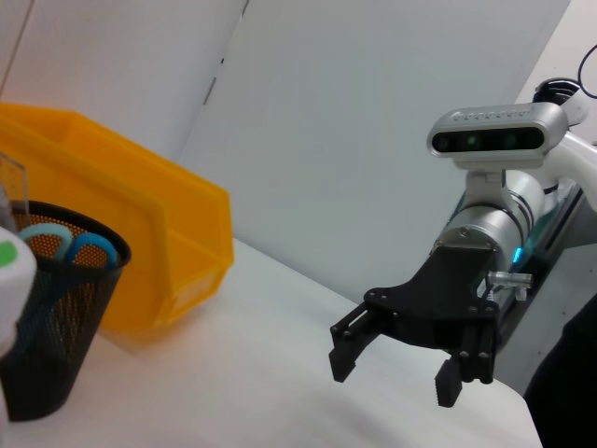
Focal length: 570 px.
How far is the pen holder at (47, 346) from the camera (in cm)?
35.1
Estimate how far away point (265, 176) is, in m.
0.864
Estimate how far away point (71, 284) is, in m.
0.309
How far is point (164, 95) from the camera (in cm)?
74.7
